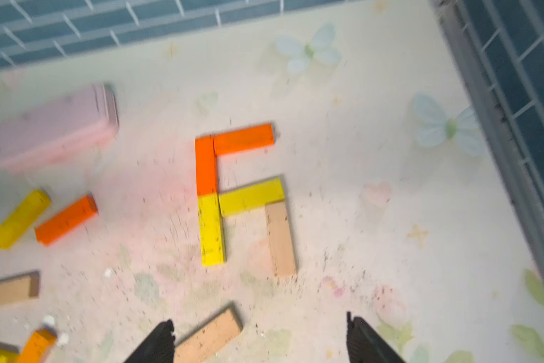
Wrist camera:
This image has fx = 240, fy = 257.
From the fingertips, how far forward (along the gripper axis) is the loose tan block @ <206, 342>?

About 123 mm.

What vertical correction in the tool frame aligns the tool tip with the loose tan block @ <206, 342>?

Down by 198 mm.

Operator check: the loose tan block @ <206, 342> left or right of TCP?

Left!

